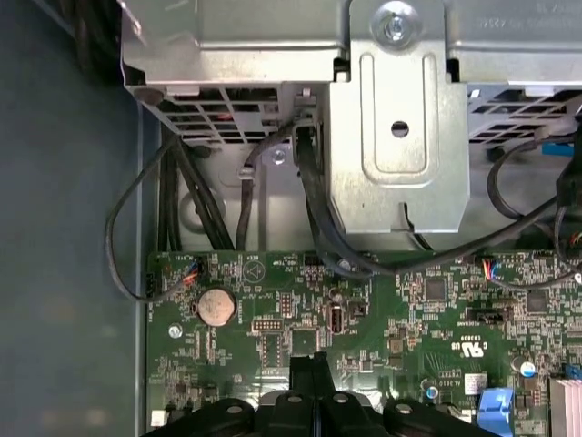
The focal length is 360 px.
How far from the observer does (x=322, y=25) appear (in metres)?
0.126

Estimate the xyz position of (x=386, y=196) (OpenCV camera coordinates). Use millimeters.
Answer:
(33, -9, 123)

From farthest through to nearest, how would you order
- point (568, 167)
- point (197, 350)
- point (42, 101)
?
point (197, 350) → point (568, 167) → point (42, 101)

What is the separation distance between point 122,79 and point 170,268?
99 millimetres

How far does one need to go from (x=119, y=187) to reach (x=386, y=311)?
0.511ft

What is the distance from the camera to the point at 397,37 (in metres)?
0.125

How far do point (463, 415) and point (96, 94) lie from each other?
0.247 meters

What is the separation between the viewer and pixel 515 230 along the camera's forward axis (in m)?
0.188

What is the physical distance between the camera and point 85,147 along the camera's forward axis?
146mm

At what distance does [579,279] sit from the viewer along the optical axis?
203 millimetres

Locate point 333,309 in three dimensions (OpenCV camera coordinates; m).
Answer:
(0.024, 0.047, 0.192)

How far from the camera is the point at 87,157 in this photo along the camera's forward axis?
0.148 m

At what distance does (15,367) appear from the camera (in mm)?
107

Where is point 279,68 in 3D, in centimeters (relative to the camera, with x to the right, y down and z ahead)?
(-0.3, -5.4, 12.7)

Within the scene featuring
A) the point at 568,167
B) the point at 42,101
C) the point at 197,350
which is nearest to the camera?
the point at 42,101

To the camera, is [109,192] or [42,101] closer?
[42,101]

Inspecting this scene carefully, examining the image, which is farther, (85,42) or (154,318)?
(154,318)

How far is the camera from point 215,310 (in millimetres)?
196

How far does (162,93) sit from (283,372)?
15.4 centimetres

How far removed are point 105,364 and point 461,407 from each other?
0.617 ft

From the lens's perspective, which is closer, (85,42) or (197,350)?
(85,42)

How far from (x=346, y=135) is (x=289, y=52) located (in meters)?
0.036

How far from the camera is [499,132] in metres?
0.189
